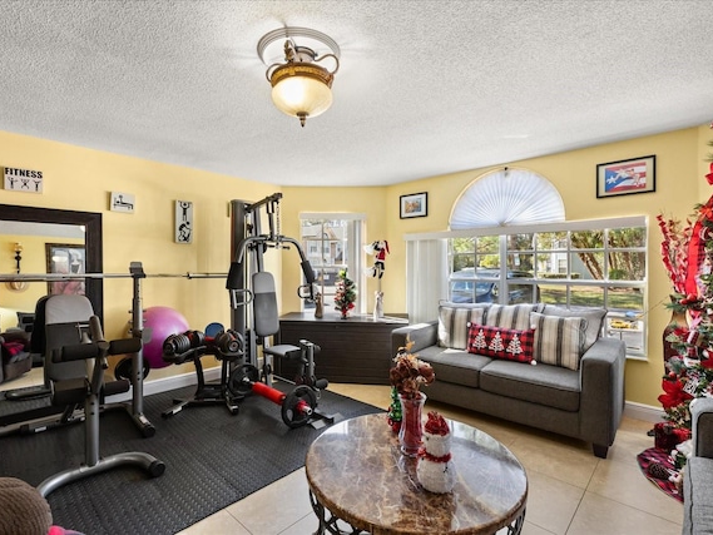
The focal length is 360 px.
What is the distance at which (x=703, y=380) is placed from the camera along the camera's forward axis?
6.77 ft

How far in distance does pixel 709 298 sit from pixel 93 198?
4624 mm

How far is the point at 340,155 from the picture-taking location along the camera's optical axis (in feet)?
11.4

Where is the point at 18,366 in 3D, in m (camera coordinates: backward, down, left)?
(-2.84, 0.81, 2.76)

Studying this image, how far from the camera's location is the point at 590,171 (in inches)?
131

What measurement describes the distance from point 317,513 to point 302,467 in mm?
962

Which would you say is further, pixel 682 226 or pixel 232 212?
pixel 232 212

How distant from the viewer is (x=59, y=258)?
9.96ft

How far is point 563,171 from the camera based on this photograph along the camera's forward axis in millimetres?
3487

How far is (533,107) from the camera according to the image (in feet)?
8.12

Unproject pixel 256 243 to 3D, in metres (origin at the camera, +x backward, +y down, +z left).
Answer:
(-3.77, -0.25, 1.06)

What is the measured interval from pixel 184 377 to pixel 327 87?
3.41 metres

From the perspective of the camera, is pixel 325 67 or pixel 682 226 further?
pixel 682 226

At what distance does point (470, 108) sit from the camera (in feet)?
8.14

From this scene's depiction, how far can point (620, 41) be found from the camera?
1.77 meters

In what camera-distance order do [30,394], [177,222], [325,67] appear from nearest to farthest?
[325,67] → [30,394] → [177,222]

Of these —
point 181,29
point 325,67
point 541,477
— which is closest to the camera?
point 181,29

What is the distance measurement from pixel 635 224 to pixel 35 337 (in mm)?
4967

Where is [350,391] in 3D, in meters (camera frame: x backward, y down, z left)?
(-3.76, 1.30, 0.07)

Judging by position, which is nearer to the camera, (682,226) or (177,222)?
(682,226)

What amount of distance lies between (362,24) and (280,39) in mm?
395

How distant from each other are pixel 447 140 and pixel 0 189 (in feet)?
12.0

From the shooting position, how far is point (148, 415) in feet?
10.1
